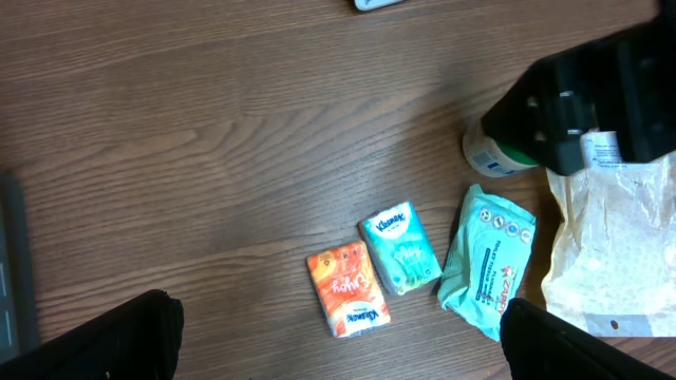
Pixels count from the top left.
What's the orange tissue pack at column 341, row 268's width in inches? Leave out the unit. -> 2.0
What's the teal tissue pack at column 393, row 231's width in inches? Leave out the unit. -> 2.0
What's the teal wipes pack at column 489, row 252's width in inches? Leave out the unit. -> 2.7
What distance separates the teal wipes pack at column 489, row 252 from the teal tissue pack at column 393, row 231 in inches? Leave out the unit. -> 3.7
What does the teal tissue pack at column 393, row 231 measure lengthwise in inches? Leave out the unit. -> 2.8
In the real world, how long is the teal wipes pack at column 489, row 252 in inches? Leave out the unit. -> 4.7
